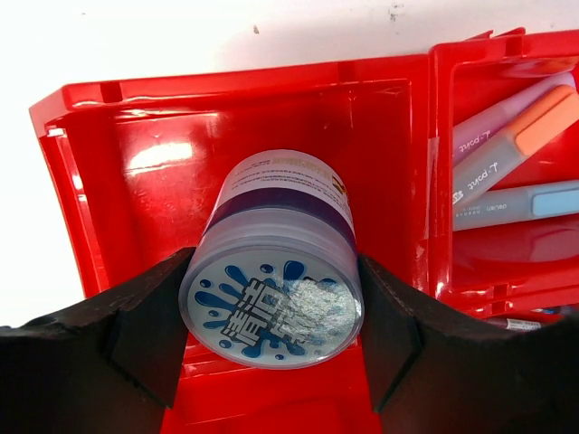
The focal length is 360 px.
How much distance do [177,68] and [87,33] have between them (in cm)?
5.0

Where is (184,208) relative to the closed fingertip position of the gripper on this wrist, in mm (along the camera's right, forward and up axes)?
(-59, 70, 24)

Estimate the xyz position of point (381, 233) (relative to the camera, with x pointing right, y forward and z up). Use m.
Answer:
(0.050, 0.194, -0.007)

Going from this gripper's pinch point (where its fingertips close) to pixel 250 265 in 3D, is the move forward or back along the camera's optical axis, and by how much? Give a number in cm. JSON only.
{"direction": "back", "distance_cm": 4.0}

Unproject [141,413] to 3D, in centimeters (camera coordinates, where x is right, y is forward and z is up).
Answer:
(-3.9, 9.3, -5.1)

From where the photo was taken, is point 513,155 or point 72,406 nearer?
point 72,406

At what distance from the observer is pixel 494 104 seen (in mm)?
225

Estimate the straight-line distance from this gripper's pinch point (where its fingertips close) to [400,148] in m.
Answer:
0.07

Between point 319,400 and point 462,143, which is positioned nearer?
point 462,143

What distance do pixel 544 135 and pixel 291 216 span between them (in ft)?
0.57

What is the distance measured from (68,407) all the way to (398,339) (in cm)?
7.2

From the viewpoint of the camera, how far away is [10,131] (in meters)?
0.20

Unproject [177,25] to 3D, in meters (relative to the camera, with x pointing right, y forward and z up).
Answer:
(-0.062, 0.194, 0.107)

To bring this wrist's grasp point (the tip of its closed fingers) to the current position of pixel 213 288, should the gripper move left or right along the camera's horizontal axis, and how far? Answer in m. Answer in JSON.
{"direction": "left", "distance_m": 0.019}

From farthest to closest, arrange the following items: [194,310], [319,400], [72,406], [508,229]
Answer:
[319,400]
[508,229]
[194,310]
[72,406]

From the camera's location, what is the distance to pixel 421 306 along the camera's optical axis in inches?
3.43

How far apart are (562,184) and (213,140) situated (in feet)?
0.75

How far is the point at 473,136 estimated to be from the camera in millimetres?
213

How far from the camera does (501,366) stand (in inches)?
1.90

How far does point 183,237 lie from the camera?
0.735ft

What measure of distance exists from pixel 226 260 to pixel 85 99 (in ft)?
0.27

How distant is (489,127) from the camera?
21.3 centimetres

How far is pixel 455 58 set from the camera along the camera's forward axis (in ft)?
0.46

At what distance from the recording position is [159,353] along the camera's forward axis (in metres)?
0.10

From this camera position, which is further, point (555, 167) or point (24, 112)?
point (555, 167)

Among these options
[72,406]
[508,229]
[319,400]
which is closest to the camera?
[72,406]
